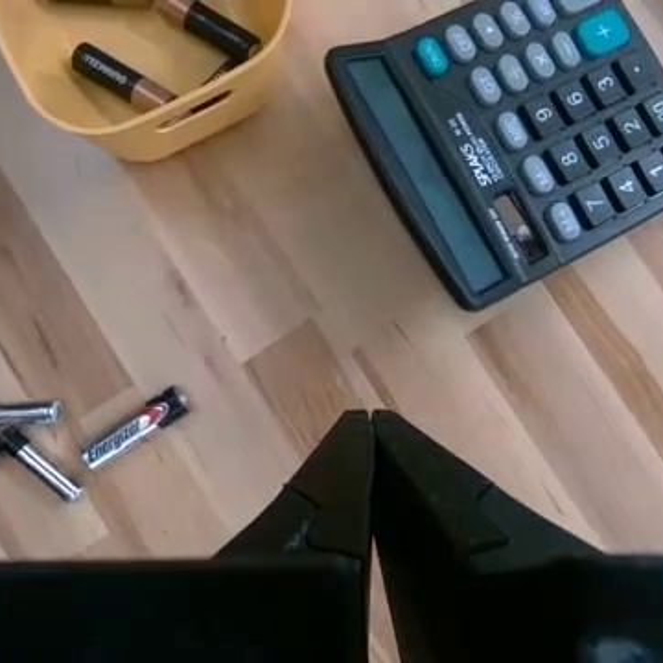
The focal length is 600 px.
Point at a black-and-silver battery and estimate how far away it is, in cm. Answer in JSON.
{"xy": [166, 407], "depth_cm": 25.7}
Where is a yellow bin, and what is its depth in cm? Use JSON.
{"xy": [39, 28], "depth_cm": 27.1}
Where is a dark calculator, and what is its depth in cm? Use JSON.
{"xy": [522, 122], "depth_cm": 25.3}
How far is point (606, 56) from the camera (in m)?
0.260
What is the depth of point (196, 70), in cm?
27.5
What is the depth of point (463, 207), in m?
0.243
